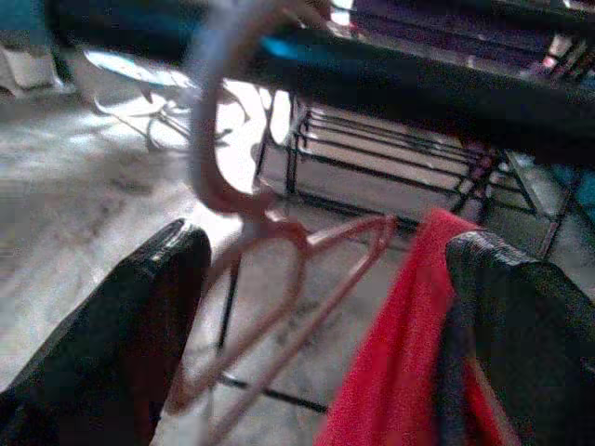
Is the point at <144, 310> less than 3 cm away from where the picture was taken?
No
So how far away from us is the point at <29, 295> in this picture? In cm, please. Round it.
Around 92 cm.
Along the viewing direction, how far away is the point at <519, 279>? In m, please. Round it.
Around 0.07 m.
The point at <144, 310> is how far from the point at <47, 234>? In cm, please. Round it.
Close to 122 cm.
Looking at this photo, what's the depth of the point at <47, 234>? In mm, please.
Roughly 1071 mm.
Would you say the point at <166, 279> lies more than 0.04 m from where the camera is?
Yes
